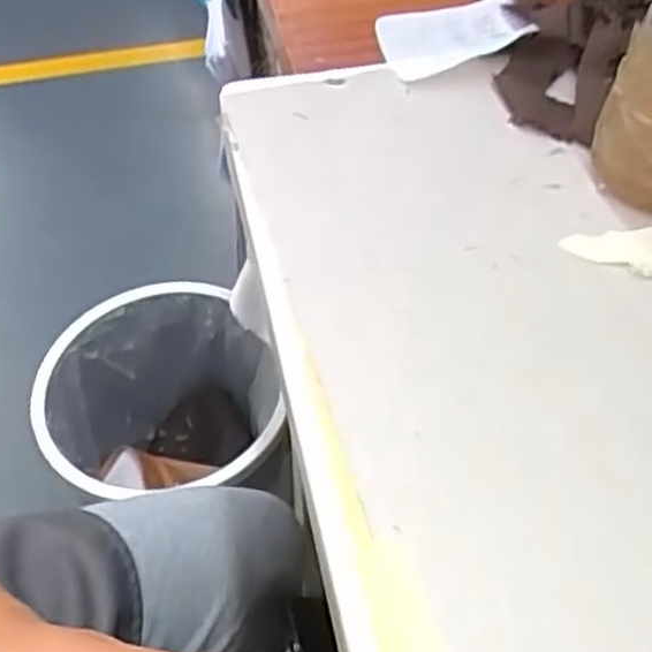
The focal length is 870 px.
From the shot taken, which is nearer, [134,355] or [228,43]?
[228,43]

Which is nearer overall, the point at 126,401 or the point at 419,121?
the point at 419,121

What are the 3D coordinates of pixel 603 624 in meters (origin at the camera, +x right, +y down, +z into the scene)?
(0.087, 0.094, 0.276)

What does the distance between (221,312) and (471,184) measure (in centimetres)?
60.4

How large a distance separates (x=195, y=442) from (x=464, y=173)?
26.76 inches

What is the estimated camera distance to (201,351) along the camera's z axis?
1018mm

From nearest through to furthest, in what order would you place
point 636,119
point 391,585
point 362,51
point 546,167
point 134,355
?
point 391,585 < point 636,119 < point 546,167 < point 362,51 < point 134,355

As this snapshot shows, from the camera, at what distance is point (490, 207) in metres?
0.388

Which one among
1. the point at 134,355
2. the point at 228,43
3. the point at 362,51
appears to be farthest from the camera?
the point at 134,355

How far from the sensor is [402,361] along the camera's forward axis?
337 mm

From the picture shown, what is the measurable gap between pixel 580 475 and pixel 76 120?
165.2 centimetres

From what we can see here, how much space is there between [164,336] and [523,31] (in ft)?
2.103

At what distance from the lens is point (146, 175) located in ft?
5.828

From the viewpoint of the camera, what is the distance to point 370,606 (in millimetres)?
279

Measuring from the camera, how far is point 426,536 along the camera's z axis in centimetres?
29.4

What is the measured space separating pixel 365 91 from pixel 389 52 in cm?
4.2

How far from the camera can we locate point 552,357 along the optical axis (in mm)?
339

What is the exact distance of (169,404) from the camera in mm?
1074

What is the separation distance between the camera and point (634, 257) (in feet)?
1.219

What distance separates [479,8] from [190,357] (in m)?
0.627

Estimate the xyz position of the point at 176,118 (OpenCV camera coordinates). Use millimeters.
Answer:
(-296, -413, 1712)

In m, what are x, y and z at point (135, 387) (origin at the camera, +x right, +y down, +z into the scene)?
(-0.227, 0.073, 1.045)
